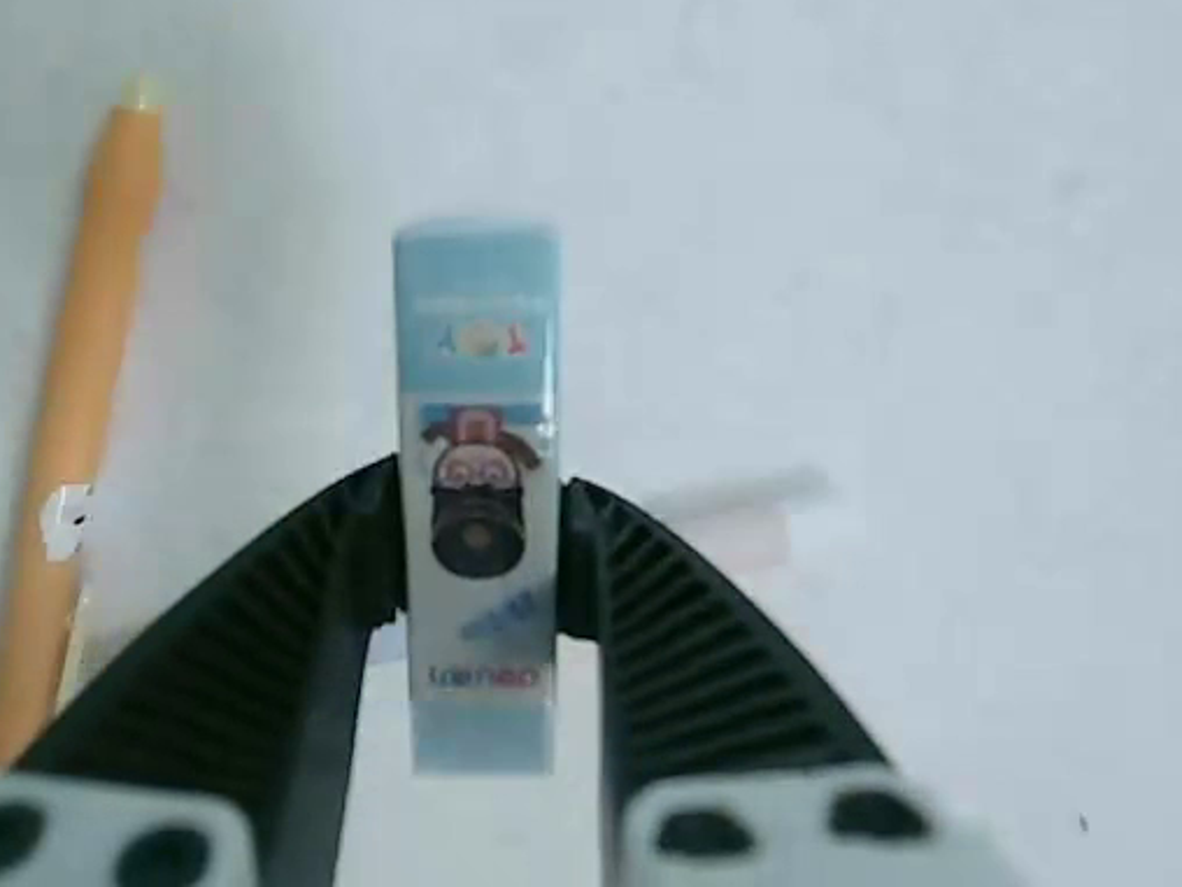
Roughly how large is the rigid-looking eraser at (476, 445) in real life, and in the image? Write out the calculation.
Real size: about 6.9 cm
Opposite edges: (476, 224), (476, 771)
Size in pixels = 771 - 224 = 547 px
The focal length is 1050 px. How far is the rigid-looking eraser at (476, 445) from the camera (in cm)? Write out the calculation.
Distance from the camera = focal length * real size / size in pixels = 1050 * 6.9 / 547 = 13.2 cm
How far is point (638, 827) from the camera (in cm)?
7.9
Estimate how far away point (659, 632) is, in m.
0.10
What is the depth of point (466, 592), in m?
0.13
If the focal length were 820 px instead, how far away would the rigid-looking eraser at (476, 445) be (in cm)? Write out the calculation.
Distance from the camera = focal length * real size / size in pixels = 820 * 6.9 / 547 = 10.3 cm
